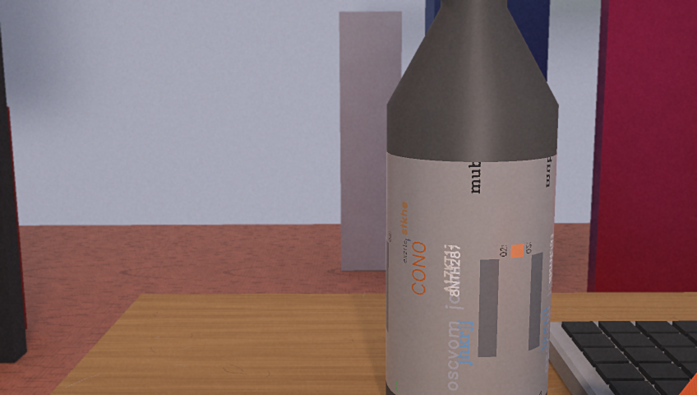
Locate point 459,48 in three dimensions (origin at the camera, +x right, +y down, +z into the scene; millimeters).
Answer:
(41, -55, 291)

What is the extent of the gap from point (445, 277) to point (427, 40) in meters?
0.092

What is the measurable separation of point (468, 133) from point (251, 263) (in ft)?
12.051

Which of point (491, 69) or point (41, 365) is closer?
point (491, 69)

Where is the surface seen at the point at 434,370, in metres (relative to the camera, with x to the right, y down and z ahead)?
(0.033, 0.067, 0.304)

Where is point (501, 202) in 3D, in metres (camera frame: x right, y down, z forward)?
(0.056, 0.002, 0.288)

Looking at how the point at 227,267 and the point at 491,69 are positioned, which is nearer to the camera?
the point at 491,69

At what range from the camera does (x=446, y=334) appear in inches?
11.76

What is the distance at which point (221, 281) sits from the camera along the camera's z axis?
141.76 inches

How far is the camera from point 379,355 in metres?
0.404

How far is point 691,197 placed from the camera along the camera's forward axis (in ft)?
7.461

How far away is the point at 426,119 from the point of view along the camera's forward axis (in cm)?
28.9

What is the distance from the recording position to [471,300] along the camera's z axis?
0.294 m

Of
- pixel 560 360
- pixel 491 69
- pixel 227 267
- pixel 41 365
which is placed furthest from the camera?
pixel 227 267

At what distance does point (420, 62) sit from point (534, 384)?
13.5 centimetres

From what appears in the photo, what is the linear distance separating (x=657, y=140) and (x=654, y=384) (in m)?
2.075

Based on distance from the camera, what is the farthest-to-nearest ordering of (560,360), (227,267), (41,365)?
(227,267) > (41,365) > (560,360)

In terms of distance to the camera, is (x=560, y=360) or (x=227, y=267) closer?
(x=560, y=360)

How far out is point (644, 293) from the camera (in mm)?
508

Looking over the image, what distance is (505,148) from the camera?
11.22 inches

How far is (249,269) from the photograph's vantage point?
379.5 cm

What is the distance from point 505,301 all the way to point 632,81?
209.4cm

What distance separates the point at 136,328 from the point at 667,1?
2099 mm
